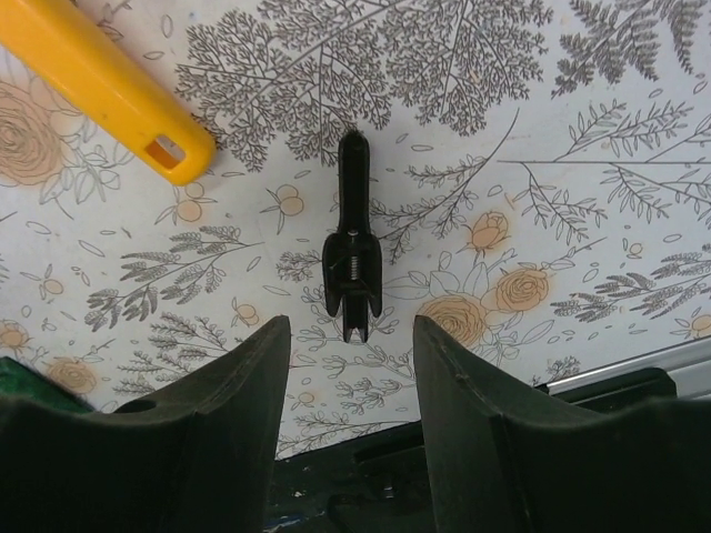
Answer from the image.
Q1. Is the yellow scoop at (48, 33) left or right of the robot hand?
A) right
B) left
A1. B

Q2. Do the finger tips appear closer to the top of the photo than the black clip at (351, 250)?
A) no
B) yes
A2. A

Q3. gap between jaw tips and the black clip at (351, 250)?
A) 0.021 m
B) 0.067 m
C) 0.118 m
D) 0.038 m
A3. D

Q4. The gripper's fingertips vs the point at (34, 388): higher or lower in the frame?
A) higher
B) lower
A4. A

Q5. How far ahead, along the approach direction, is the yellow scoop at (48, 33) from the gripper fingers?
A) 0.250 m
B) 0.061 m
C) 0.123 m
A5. B

